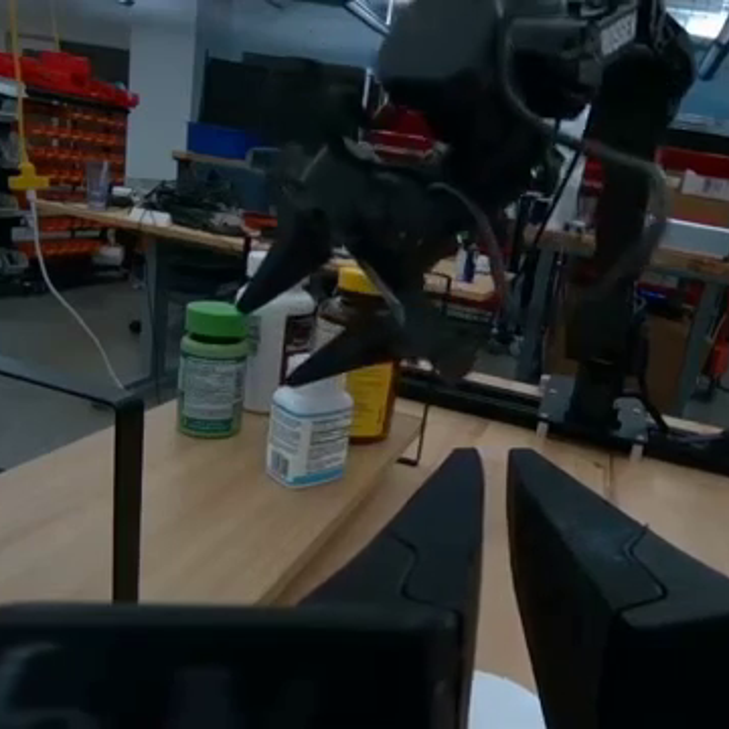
**Would a leftward sideways sweep of the gripper, in the camera's view, be the direction that could clip the green bottle at [217, 347]?**
yes

**Which side edge, right or left, could the green bottle at [217, 347] reach with the shorter sideways trip?**
left

